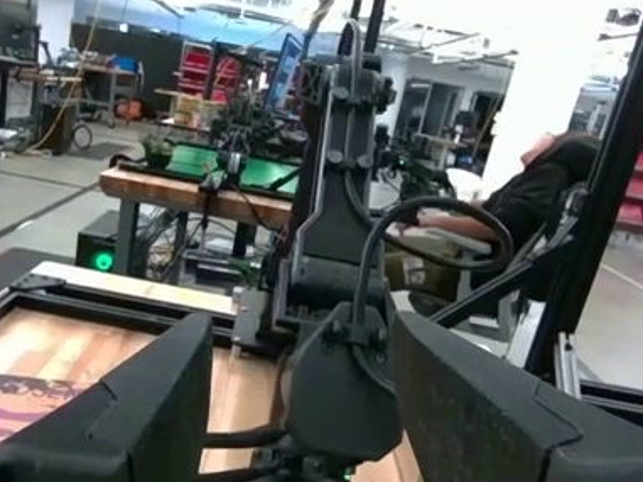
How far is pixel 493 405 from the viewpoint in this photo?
0.07 metres

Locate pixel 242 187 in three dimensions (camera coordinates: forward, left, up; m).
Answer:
(1.798, 0.267, 0.176)

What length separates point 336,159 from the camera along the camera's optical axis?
1.397 ft

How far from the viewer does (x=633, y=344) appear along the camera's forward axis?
351.5 cm

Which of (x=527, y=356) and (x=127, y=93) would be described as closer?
(x=527, y=356)

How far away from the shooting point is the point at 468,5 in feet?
16.24

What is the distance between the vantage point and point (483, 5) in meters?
4.93

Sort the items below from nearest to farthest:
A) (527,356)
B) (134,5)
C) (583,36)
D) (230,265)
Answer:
1. (527,356)
2. (230,265)
3. (583,36)
4. (134,5)

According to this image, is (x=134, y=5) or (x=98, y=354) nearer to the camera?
(x=98, y=354)

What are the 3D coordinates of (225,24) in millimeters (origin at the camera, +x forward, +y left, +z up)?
(5224, 943, 2104)

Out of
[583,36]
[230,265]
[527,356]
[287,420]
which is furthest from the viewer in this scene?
[583,36]

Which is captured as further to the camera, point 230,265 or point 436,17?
point 436,17

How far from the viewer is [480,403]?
75 mm

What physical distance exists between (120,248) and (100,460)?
6.294 feet

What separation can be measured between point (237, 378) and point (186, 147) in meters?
1.55

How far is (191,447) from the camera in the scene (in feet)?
0.27

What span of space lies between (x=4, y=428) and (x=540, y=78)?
5.15m

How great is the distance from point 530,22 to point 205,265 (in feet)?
12.44

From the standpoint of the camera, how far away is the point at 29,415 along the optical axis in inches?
19.59

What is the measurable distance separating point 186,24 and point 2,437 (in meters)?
5.39

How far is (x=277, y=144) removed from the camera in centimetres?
202.6

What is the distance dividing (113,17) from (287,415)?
5854mm

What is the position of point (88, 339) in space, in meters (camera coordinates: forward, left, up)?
(0.669, 0.299, -0.127)
